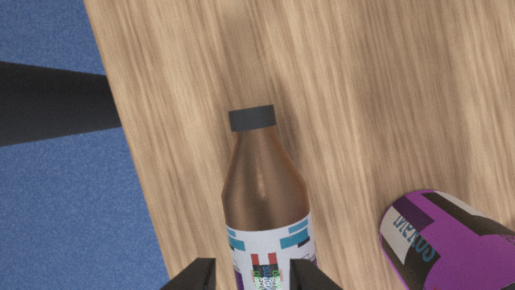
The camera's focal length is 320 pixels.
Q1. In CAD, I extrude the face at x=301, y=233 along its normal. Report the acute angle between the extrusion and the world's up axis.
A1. 48 deg

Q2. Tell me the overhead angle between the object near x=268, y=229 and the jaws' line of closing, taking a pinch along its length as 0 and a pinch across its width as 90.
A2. 80 deg

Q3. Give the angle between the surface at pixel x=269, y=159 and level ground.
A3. 35 deg

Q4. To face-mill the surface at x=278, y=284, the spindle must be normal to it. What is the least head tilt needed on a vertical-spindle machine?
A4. 6 deg

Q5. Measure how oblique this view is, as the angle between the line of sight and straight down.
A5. 10 deg

